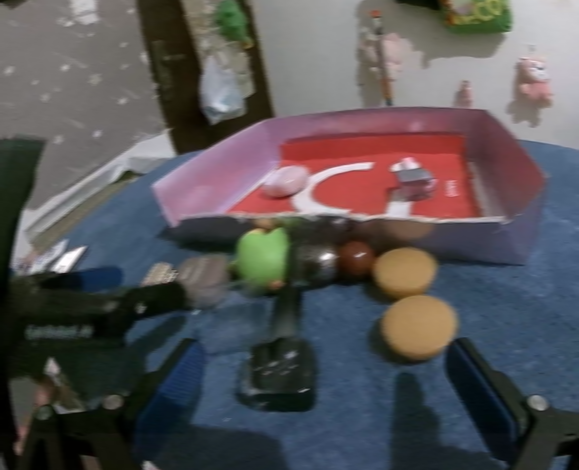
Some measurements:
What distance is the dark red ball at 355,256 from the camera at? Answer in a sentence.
The dark red ball at 355,256 has a depth from the camera of 7.1 inches.
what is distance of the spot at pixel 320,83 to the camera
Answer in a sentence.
Relative to the camera, the spot at pixel 320,83 sits at a depth of 56.4 inches.
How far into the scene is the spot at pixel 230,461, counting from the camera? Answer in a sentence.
Relative to the camera, the spot at pixel 230,461 sits at a depth of 4.2 inches.
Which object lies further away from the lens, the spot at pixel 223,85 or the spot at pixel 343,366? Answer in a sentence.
Comparing the spot at pixel 343,366 and the spot at pixel 223,85, the more distant object is the spot at pixel 223,85.
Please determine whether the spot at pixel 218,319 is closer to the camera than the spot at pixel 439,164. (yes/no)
Yes
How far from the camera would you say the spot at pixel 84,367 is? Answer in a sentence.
The z-distance from the camera to the spot at pixel 84,367 is 6.9 inches.
